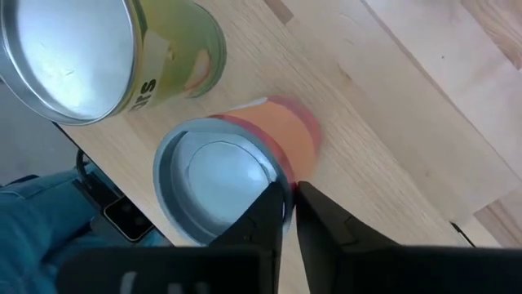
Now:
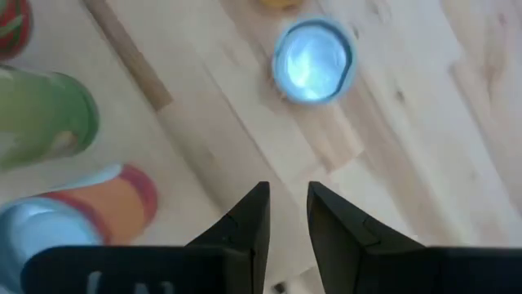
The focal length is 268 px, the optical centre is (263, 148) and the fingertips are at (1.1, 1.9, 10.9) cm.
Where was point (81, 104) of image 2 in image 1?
[208, 23]
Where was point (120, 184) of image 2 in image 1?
[274, 106]
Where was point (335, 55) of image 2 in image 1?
out of view
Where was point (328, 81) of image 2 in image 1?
out of view
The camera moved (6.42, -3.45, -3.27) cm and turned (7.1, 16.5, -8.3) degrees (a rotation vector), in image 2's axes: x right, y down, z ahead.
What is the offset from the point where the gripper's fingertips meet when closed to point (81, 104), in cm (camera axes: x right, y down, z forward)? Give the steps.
In image 1: (208, 23)
Lens distortion: small
Without the rotation = (208, 23) rotated by (-7.1, -16.5, 8.3) degrees = (144, 39)
Disparity in y = 39 - 104 = -65 px
Pixels from centre = 39 - 148 = -109 px
Depth = (focal length × move down - pixels from centre × move ahead) / disparity = (268 × (-3.45) - (-109) × (-3.27)) / (-65) = (-924.6 - 356.43) / (-65) = -1281.03 / (-65) = 19.7 cm
Right of the camera ≈ -13.6 cm
Down from the camera ≈ -3.2 cm
From the fingertips = (right, down, depth) - fingertips = (-13.6, -3.2, 19.7) - (1.1, 1.9, 10.9) = (-14.7, -5.1, 8.8) cm
Would the fingertips close on that exact spot? no
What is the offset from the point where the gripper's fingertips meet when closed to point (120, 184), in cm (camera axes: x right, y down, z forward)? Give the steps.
In image 1: (274, 106)
Lens distortion: small
Without the rotation = (274, 106) rotated by (-7.1, -16.5, 8.3) degrees = (200, 135)
Disparity in x = 200 - 120 = 80 px
Pixels from centre = 200 - 263 = -63 px
Depth = (focal length × move right - pixels from centre × move ahead) / disparity = (268 × 6.42 - (-63) × (-3.27)) / 80 = (1720.56 - 206.01) / 80 = 1514.55 / 80 = 18.9 cm
Right of the camera = (x - centre x) × depth / focal length = (120 - 263) × 18.9 / 268 = -10.1 cm
Down from the camera = (y - centre y) × depth / focal length = (184 - 148) × 18.9 / 268 = 2.5 cm
From the fingertips = (right, down, depth) - fingertips = (-10.1, 2.5, 18.9) - (1.1, 1.9, 10.9) = (-11.2, 0.6, 8.0) cm
Would the fingertips close on that exact spot? no
